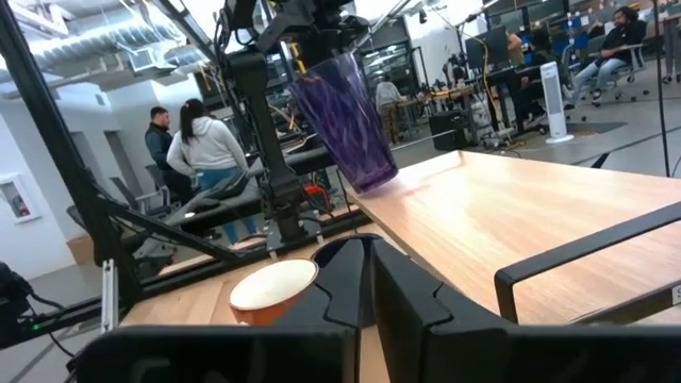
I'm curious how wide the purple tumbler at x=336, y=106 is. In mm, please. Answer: 79 mm.
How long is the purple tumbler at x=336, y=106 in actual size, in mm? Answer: 171 mm.
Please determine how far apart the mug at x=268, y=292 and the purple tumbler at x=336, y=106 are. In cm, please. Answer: 23.5 cm.
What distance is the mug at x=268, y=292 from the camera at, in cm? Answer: 33.9 cm.
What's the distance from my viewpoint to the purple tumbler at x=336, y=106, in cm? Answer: 43.2 cm.
